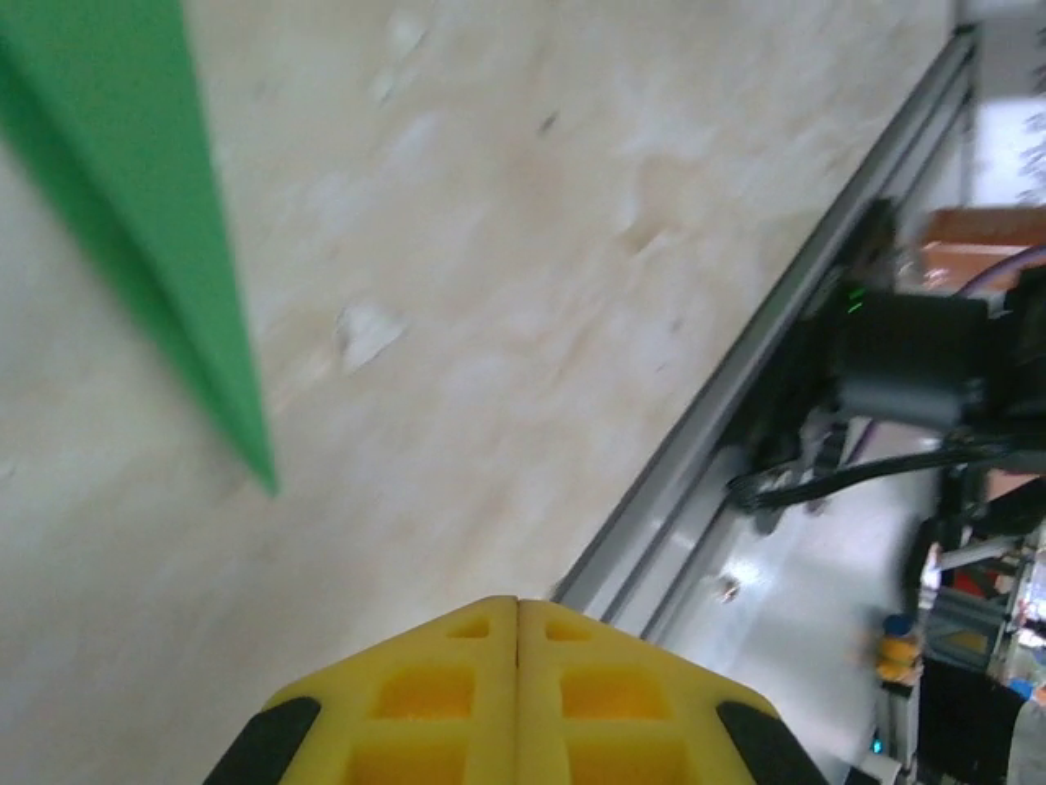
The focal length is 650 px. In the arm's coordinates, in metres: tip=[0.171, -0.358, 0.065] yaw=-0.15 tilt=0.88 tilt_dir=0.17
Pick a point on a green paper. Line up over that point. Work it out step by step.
Green paper: at (100, 105)
Spot straight below the gripper: (322, 533)
Offset right in the picture ≈ -0.031 m
Offset up in the picture ≈ 0.074 m
Picture right, in the arm's axes = (cos(yaw), sin(yaw)) = (cos(-0.15), sin(-0.15)) = (0.989, -0.149)
Picture up, in the arm's axes = (-sin(yaw), cos(yaw)) = (0.149, 0.989)
Move = offset right * picture right + offset up * picture up = -0.031 * (0.989, -0.149) + 0.074 * (0.149, 0.989) = (-0.020, 0.078) m
Goal = tip + move = (0.171, -0.358) + (-0.020, 0.078) = (0.151, -0.280) m
Length of the move = sqrt((-0.020)^2 + 0.078^2) = 0.081 m
Lined up before the move (within 0.02 m)? 0.081 >= 0.02, so no
